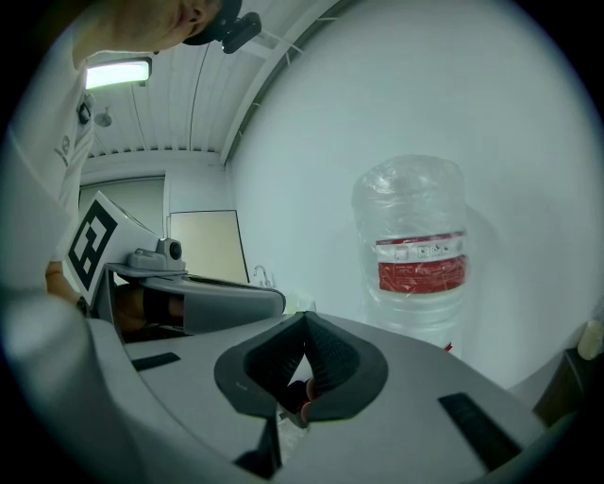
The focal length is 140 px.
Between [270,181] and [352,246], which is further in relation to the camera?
[270,181]

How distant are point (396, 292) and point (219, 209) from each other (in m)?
2.309

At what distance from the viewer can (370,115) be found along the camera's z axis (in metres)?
0.432

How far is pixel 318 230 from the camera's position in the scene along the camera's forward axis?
726mm

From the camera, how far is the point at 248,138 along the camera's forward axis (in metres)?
1.410

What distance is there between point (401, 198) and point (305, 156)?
0.690 meters

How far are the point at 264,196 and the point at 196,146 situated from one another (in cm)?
180.7

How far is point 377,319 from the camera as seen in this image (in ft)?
0.876

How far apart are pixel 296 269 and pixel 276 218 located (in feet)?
1.361

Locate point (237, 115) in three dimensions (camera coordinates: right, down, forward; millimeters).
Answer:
(-747, -1416, 1213)

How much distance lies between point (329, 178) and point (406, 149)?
347 millimetres

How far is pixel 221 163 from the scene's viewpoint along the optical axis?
2038 millimetres

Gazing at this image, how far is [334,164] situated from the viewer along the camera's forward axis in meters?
0.604

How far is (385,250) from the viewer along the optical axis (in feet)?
0.794

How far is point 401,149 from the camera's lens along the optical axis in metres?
0.377

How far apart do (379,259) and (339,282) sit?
0.423 metres

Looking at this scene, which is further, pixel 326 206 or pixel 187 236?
pixel 187 236

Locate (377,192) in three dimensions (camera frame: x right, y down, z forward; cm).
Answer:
(14.4, -9.6, 25.2)

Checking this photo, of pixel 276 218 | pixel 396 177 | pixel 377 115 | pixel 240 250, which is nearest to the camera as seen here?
pixel 396 177

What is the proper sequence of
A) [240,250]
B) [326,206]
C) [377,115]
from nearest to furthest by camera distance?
[377,115]
[326,206]
[240,250]

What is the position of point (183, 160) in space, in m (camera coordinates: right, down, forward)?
(-1.914, -1.295, 1.692)

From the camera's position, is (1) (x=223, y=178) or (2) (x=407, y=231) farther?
(1) (x=223, y=178)

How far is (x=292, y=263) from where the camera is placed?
939mm
